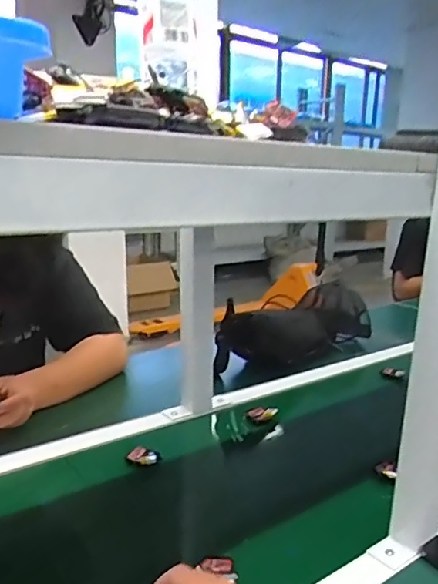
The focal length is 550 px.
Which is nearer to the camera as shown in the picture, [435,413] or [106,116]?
[106,116]

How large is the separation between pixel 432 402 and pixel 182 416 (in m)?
0.449

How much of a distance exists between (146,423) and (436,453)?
459 millimetres

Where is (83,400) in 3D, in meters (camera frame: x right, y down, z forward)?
(-0.230, 0.187, 0.947)

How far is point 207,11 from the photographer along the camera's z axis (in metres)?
0.775

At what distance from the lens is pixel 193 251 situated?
2.740 ft

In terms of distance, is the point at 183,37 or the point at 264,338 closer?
the point at 183,37

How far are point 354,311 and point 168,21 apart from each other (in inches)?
29.32

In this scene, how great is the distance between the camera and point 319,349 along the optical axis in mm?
1129

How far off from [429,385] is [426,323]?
0.066 m

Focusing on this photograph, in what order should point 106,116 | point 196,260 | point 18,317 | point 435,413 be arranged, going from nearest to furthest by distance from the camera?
point 106,116, point 435,413, point 196,260, point 18,317

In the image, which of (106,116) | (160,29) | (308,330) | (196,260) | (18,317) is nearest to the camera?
(106,116)

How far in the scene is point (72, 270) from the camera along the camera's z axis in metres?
1.040

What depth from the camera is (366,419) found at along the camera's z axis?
1.007m

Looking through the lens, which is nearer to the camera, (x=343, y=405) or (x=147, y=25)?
(x=147, y=25)

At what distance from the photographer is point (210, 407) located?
35.41 inches

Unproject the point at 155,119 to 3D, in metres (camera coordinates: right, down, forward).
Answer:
(-0.039, -0.106, 0.357)

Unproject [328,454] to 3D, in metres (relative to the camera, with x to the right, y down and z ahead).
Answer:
(0.219, 0.325, 1.054)

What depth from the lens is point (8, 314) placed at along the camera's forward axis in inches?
38.75

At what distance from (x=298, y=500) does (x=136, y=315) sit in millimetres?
1975

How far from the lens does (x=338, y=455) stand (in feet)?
3.433

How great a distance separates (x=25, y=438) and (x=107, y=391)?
192 mm

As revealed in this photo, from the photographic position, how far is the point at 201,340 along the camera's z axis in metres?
0.878
